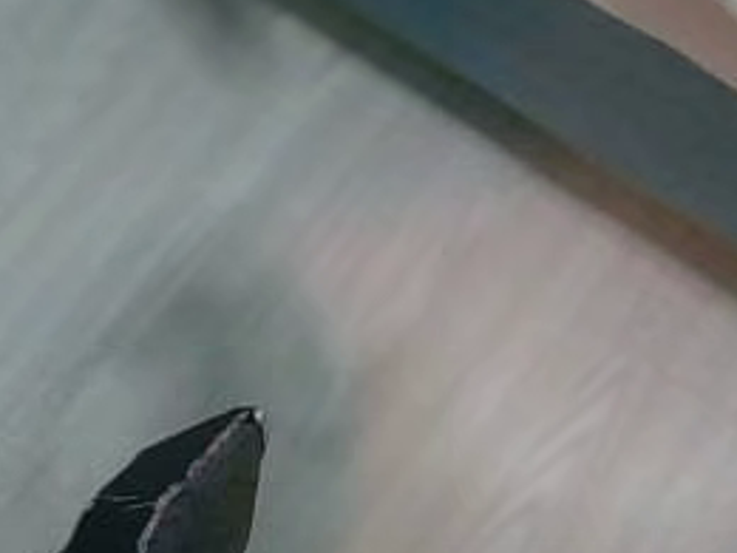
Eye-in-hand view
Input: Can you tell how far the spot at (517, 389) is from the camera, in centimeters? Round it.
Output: The spot at (517, 389) sits about 68cm away.
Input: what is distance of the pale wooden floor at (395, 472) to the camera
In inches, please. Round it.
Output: The camera is 27in from the pale wooden floor at (395, 472).
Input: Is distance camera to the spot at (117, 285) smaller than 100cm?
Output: Yes.
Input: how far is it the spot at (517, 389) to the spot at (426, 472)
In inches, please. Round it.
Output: Just about 3in.
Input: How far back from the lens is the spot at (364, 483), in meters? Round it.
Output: Roughly 0.68m.
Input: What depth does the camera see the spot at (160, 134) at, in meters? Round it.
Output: About 0.77m from the camera.
